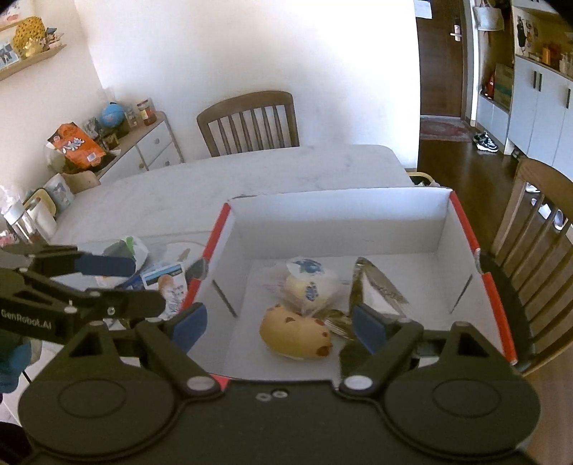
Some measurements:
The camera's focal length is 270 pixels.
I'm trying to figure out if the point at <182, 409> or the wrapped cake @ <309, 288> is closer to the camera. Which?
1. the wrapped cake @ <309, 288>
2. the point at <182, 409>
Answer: 2
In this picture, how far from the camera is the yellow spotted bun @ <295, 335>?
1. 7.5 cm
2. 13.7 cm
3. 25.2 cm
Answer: 3
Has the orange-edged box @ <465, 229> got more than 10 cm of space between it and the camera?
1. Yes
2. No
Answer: 1
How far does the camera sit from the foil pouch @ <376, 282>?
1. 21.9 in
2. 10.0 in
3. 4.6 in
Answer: 2
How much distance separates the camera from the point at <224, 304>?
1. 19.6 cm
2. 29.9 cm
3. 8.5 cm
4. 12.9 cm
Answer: 2
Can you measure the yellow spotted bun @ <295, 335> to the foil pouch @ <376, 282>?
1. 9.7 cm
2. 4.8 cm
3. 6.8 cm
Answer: 1
